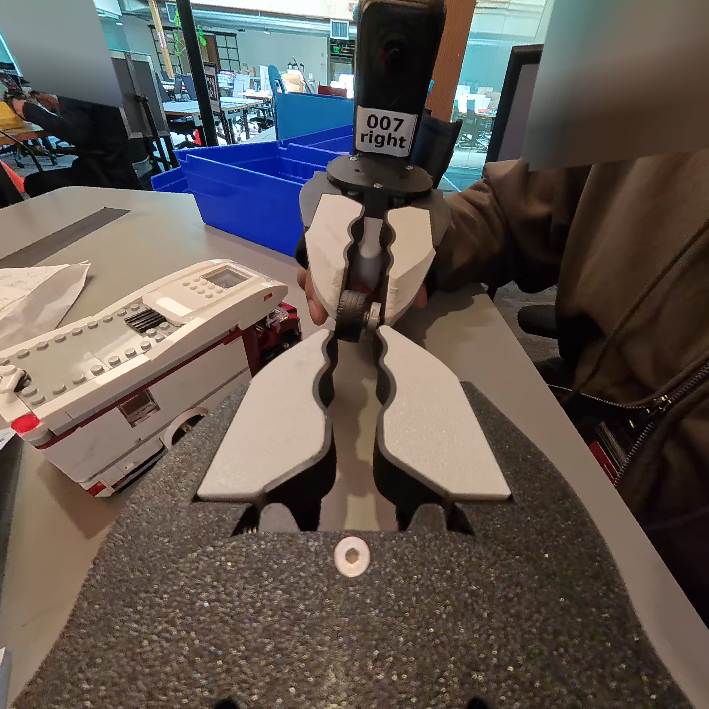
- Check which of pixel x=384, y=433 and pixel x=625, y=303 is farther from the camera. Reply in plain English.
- Comparing pixel x=625, y=303 and pixel x=384, y=433, the more distant object is pixel x=625, y=303.
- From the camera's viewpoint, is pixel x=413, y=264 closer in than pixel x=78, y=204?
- Yep.
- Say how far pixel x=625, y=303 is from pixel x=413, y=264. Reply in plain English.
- Measured in 3D, the distance from pixel x=625, y=303 to pixel x=413, y=264 is 19.2 centimetres.
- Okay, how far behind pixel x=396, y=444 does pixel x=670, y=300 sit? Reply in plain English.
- Relative to the camera, pixel x=670, y=300 is deeper than pixel x=396, y=444 by 12.3 centimetres.
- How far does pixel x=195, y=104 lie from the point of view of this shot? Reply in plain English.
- The distance between the lens and pixel x=195, y=104 is 356.9 centimetres.
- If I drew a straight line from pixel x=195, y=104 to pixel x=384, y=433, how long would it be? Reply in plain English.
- Between pixel x=195, y=104 and pixel x=384, y=433, the distance is 499.7 centimetres.
